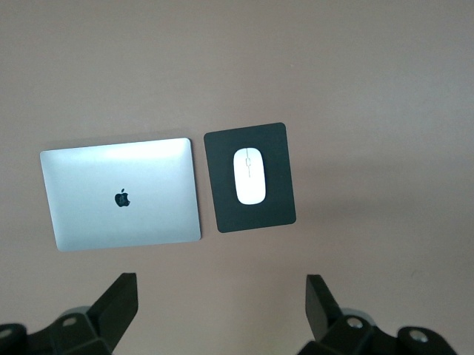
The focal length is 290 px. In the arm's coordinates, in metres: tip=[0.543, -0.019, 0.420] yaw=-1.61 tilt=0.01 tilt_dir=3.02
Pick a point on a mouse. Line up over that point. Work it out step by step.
Mouse: at (249, 174)
Where the gripper would land: (234, 189)
Error right in the picture ≈ 0.030 m
Error up in the picture ≈ 0.033 m
Picture right, in the arm's axes = (cos(yaw), sin(yaw)) = (cos(-1.61), sin(-1.61)) = (-0.039, -0.999)
Picture up, in the arm's axes = (-sin(yaw), cos(yaw)) = (0.999, -0.039)
Move = error right * picture right + error up * picture up = 0.030 * (-0.039, -0.999) + 0.033 * (0.999, -0.039) = (0.032, -0.031) m
Goal = tip + move = (0.543, -0.019) + (0.032, -0.031) = (0.575, -0.050) m
Length of the move = sqrt(0.032^2 + (-0.031)^2) = 0.045 m
Lined up already (within 0.02 m)? 0.045 >= 0.02, so no
